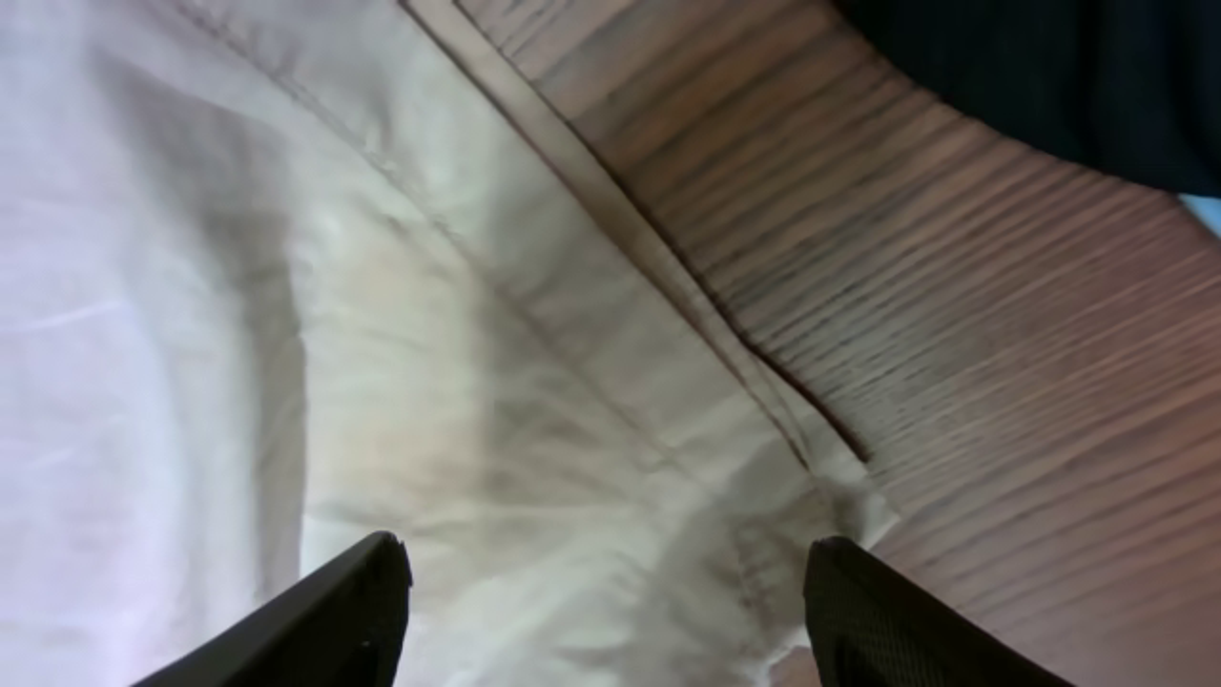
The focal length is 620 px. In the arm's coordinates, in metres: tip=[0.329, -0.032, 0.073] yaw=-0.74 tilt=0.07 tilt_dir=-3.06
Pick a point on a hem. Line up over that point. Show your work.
Hem: pixel (653, 273)
Where the gripper would land: (621, 331)
Error right in the image ≈ 0.008 m
Error up in the image ≈ 0.017 m
Image right, in the arm's axes = (cos(yaw), sin(yaw)) = (cos(-0.74), sin(-0.74)) = (0.738, -0.674)
Image up, in the arm's axes = (-sin(yaw), cos(yaw)) = (0.674, 0.738)
Move = error right · image right + error up · image up = 0.008 · (0.738, -0.674) + 0.017 · (0.674, 0.738) = (0.017, 0.007) m
New position = tip + move = (0.329, -0.032) + (0.017, 0.007) = (0.346, -0.025) m
Length of the move = √(0.017² + 0.007²) = 0.018 m
Lined up before the move (within 0.02 m)? 0.018 < 0.02, so yes
